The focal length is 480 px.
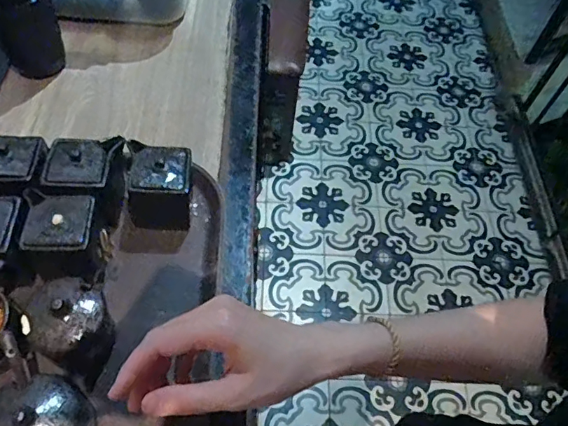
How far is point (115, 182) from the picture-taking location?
487mm

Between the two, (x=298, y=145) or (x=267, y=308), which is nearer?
(x=267, y=308)

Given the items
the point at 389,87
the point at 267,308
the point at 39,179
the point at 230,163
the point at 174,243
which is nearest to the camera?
the point at 39,179

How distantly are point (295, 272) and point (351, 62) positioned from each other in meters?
1.07

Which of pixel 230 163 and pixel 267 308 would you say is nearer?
pixel 230 163

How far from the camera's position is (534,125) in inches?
80.32

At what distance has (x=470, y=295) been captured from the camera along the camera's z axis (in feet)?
5.23

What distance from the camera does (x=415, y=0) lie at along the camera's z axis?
2385 millimetres

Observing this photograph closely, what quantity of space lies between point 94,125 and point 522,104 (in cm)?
203.4

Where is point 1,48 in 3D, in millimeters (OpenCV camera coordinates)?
(-324, -188, 548)

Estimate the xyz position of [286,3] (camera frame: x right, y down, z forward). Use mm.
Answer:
(9, -693, 1588)

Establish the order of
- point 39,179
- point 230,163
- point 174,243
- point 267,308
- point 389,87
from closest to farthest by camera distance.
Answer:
1. point 39,179
2. point 174,243
3. point 230,163
4. point 267,308
5. point 389,87

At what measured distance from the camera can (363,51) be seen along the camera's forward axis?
7.150 ft

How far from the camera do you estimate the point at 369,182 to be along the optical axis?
1.82 m

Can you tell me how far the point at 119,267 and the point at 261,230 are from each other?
1.19m

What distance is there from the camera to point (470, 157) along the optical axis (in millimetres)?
1927

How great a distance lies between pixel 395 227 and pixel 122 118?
1.31 meters

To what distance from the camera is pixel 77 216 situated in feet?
1.35

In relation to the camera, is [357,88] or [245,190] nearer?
[245,190]

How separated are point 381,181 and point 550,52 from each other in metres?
1.00

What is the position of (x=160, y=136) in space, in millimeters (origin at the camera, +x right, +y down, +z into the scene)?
(-145, -90, 564)

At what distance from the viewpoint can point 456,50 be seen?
2.22 metres

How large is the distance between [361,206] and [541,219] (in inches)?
26.59
